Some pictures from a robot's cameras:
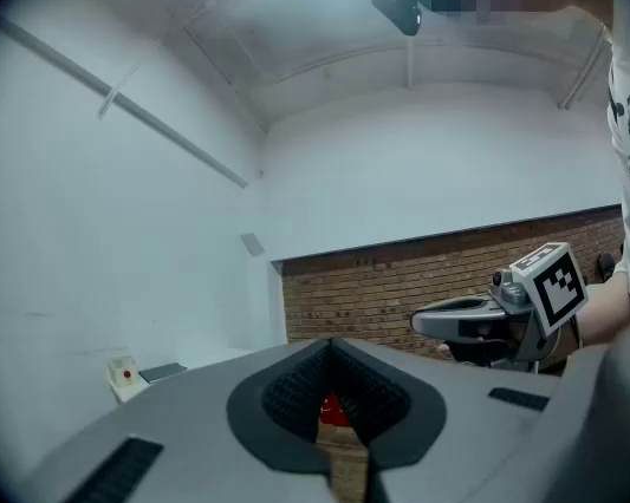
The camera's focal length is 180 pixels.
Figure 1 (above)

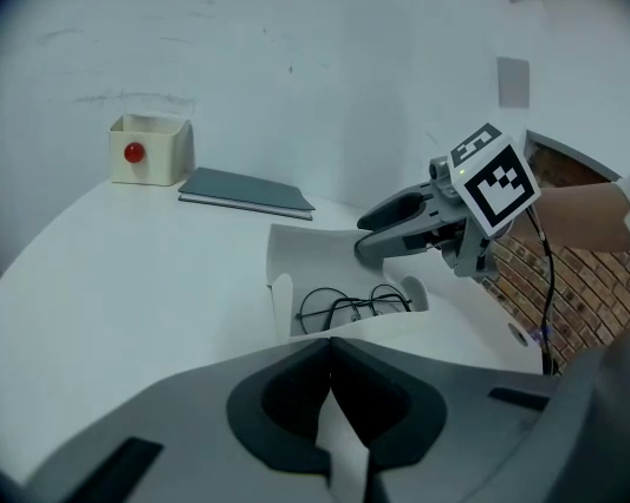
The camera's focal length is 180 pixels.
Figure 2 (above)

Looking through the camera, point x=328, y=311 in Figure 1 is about 166 cm away.
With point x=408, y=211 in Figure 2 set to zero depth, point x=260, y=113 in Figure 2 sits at 10 cm.
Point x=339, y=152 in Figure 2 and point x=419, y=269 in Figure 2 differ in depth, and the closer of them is point x=419, y=269 in Figure 2.
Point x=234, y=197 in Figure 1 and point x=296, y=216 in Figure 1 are 64 cm apart.
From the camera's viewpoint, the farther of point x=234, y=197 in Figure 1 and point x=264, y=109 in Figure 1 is point x=264, y=109 in Figure 1.
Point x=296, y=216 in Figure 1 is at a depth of 182 cm.
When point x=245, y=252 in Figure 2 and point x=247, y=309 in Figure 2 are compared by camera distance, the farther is point x=245, y=252 in Figure 2.
